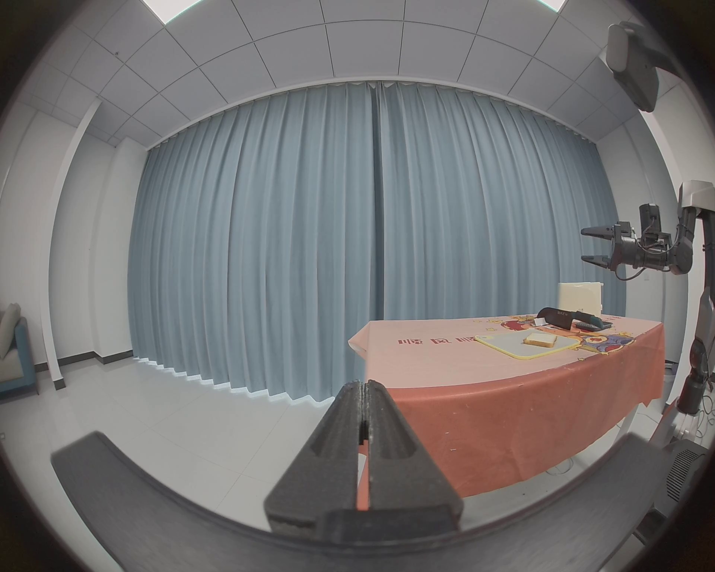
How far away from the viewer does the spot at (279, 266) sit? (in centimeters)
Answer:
136.9 cm.
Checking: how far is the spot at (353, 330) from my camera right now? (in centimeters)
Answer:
128.9 cm.
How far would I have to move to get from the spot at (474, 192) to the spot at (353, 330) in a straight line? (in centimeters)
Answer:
137.4 cm.
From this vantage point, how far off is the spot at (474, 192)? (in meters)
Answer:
1.253 m.
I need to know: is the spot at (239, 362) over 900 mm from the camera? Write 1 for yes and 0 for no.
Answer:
1
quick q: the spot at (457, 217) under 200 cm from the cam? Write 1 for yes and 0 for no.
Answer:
1
